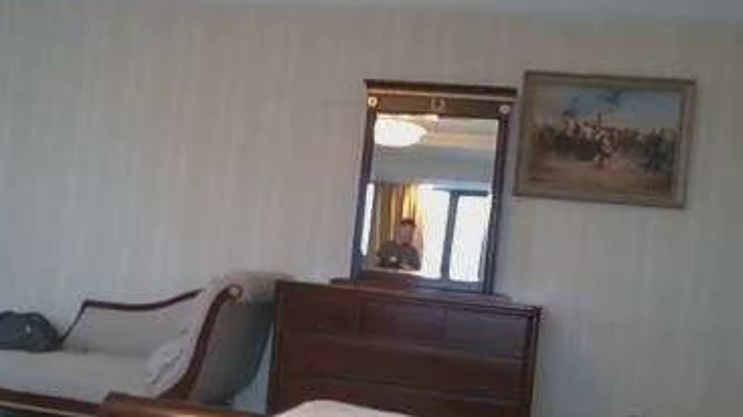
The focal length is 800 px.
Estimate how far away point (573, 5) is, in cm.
369.4
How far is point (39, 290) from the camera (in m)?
4.074
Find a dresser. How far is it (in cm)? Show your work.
Pixel: (420, 353)
Edge pixels: (274, 345), (532, 365)
Span in the image = sqrt((532 - 274)^2 + (365 - 345)^2) = 259 px
True span ≈ 109.4 cm
Depth = focal length * true span / span in the image = 800 * 109.4 / 259 = 337.9 cm
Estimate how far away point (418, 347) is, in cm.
331.3
